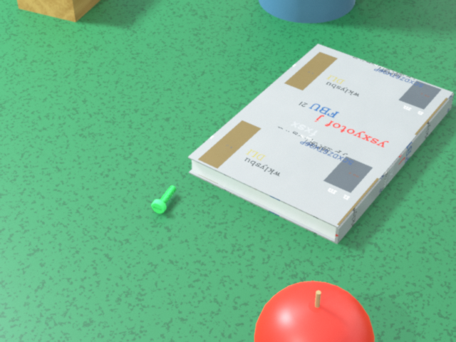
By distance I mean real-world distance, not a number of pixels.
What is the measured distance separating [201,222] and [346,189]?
0.10m

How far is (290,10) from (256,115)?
0.516ft

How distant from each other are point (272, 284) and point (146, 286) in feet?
0.25

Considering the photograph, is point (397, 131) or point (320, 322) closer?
point (320, 322)

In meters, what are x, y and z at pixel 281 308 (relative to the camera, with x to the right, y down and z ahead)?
(0.027, 0.069, 0.406)

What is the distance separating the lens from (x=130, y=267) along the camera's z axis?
0.50 metres

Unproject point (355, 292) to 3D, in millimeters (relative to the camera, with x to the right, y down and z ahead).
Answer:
(76, 72, 481)

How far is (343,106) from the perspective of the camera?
23.38 inches

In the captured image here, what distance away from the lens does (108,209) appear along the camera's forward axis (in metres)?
0.54

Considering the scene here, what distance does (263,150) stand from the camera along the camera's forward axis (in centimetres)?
55.7

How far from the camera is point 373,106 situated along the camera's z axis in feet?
1.95

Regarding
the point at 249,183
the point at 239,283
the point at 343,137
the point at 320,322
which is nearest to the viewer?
the point at 320,322

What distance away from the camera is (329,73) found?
62.5 cm

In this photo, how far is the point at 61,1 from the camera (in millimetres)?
707

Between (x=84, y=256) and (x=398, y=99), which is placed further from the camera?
(x=398, y=99)

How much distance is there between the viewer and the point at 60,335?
0.46 m

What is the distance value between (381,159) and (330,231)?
0.235ft

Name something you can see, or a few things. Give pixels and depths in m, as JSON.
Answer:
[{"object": "book", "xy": [323, 140], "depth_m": 0.564}]
